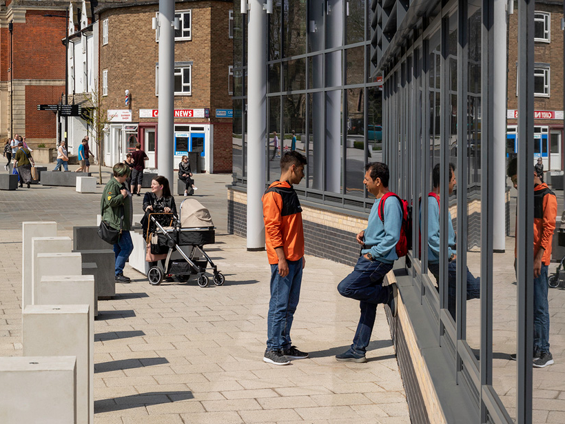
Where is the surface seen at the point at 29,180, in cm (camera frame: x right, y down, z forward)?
(-975, -120, 3405)

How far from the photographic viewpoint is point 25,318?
508cm

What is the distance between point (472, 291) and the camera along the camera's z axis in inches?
150

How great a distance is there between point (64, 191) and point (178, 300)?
22.9 m

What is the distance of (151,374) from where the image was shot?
24.1ft

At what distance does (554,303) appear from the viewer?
227 cm

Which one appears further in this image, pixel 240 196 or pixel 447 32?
pixel 240 196

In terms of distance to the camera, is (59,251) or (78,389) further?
(59,251)

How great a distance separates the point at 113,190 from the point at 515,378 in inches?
399

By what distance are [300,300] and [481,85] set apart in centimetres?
782

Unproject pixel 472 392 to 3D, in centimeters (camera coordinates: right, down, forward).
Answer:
(83, 79, 386)

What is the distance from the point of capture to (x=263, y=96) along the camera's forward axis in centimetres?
1664

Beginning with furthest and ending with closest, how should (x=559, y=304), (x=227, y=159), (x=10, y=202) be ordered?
(x=227, y=159) > (x=10, y=202) > (x=559, y=304)

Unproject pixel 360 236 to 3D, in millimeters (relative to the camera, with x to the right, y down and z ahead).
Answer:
(708, 227, 8094)

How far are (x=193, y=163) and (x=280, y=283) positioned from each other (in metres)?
40.6

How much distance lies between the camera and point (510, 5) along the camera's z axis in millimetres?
2801

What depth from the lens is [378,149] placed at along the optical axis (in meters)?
13.4

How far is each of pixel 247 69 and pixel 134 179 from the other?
1223 centimetres

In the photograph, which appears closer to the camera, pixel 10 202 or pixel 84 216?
pixel 84 216

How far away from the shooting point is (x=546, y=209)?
2.32m

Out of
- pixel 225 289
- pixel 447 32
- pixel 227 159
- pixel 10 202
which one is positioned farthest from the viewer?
pixel 227 159

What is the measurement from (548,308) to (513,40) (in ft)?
2.82

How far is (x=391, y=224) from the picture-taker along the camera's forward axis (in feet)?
24.2
